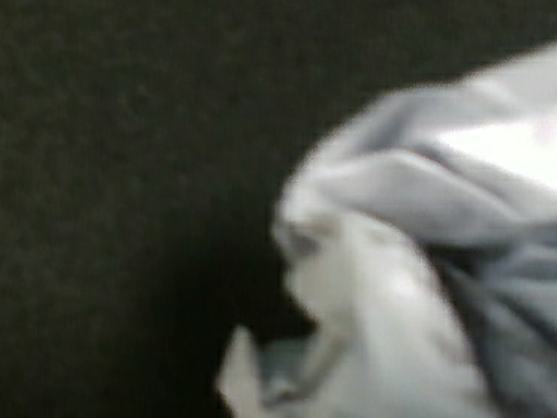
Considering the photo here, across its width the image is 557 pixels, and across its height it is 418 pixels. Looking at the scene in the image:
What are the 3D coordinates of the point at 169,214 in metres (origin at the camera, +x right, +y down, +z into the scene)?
(-0.012, 0.001, 0.099)

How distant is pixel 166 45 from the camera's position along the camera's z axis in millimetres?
100

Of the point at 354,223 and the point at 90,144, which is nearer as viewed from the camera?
the point at 354,223

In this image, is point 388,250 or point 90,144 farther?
point 90,144

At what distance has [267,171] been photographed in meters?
0.100

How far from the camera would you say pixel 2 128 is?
0.099m

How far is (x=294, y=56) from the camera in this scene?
0.101 metres

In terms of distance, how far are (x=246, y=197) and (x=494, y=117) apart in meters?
0.042

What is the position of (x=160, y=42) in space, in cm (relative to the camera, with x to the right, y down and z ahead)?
(-1.3, -1.8, 10.0)

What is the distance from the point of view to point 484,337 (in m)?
0.073

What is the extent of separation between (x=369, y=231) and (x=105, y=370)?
4.6 centimetres

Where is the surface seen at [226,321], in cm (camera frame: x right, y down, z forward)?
(-0.6, 1.2, 9.8)

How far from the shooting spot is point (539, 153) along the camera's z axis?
2.42 inches

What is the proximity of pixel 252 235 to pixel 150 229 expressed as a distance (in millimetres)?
11

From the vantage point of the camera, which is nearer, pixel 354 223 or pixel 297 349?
pixel 354 223

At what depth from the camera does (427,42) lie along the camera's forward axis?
0.333 ft

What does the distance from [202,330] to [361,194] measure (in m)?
0.034

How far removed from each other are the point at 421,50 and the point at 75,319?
4.8 cm

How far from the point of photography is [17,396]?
3.80 inches

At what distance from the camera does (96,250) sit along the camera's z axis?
0.098m
